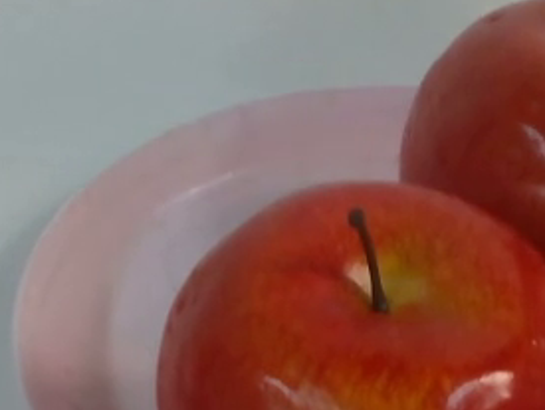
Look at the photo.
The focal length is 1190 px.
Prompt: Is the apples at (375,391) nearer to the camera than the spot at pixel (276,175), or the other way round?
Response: The apples at (375,391) is the nearer one.

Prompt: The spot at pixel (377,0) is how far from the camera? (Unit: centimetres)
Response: Around 43.3 cm.

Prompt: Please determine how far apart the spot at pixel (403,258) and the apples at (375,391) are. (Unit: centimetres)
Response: approx 2.8 cm

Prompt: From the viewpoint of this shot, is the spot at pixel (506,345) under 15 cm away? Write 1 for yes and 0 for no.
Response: 0

